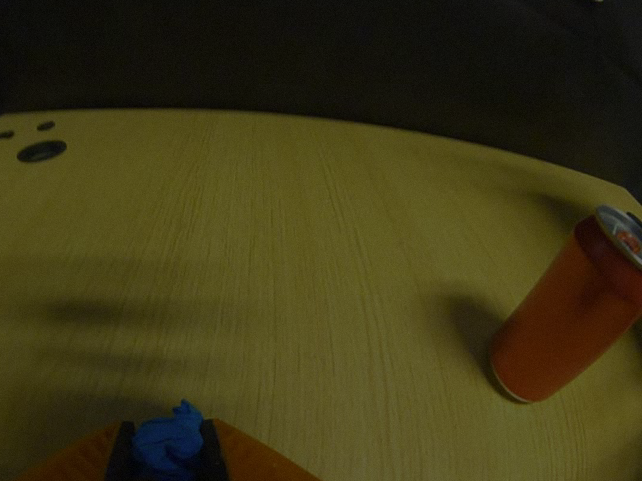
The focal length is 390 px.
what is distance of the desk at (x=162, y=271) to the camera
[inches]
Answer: 8.7 inches.
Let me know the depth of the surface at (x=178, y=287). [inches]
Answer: 8.4 inches.
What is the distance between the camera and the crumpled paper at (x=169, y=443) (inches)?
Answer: 4.3 inches.
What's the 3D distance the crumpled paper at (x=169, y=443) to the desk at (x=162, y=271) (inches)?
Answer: 5.4 inches.
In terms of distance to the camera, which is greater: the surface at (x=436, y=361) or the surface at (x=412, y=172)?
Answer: The surface at (x=412, y=172).
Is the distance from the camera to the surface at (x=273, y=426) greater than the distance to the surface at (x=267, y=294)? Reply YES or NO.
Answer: NO.
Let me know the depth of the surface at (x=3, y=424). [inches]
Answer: 4.5 inches.
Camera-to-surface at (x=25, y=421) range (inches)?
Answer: 4.7 inches.
